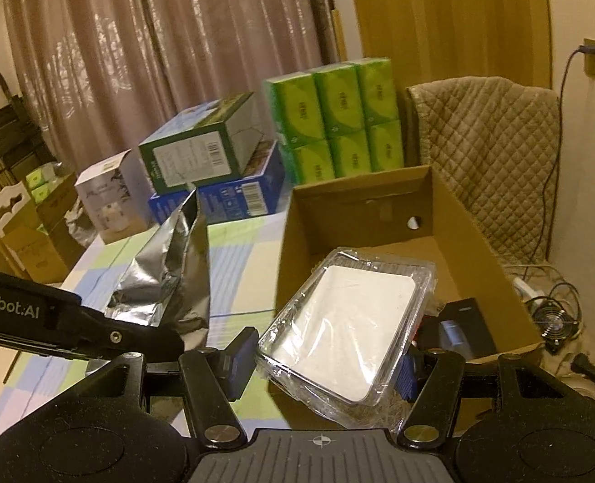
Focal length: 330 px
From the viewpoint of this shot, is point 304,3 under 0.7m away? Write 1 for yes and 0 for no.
0
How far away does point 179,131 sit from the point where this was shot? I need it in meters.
0.63m.
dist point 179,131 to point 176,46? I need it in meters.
1.10m.
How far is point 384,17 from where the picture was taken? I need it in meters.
0.61m.
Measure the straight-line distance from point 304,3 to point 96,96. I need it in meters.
1.18m.
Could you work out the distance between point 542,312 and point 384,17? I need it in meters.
0.78m.
